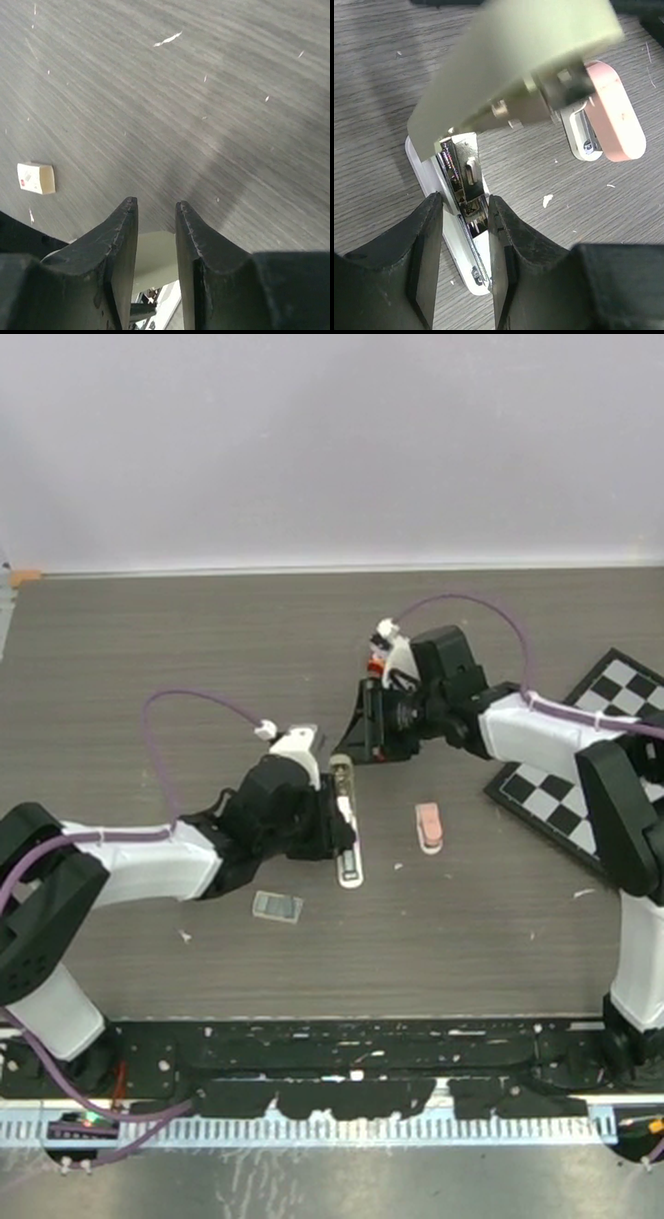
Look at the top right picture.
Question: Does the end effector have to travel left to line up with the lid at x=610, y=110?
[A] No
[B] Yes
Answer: A

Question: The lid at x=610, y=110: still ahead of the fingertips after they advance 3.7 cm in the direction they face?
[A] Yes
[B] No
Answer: A

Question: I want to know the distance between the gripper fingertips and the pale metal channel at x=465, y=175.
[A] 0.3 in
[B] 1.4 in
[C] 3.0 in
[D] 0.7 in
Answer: D

